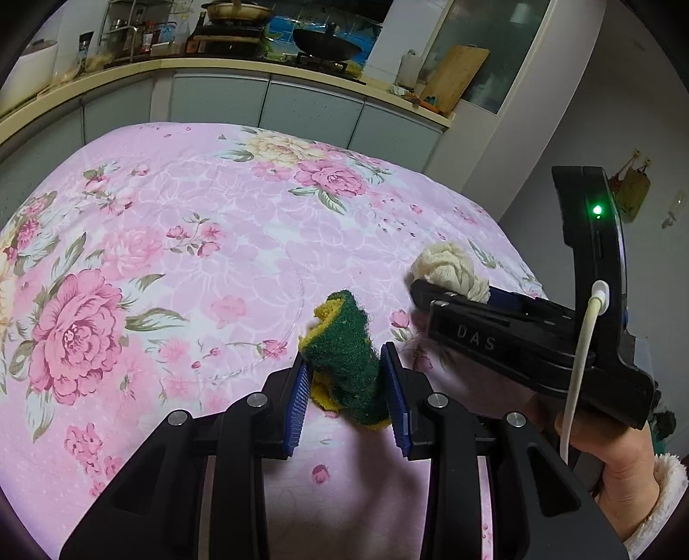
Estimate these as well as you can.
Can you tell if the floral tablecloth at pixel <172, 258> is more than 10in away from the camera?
nope
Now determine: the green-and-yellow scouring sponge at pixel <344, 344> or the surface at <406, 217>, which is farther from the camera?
the surface at <406, 217>
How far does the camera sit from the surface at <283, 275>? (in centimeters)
approximately 16.2cm
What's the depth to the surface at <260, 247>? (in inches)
approximately 6.7in
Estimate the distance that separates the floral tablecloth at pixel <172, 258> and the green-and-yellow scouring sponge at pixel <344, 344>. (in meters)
approximately 0.121m
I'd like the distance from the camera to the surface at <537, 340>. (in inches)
approximately 3.2in
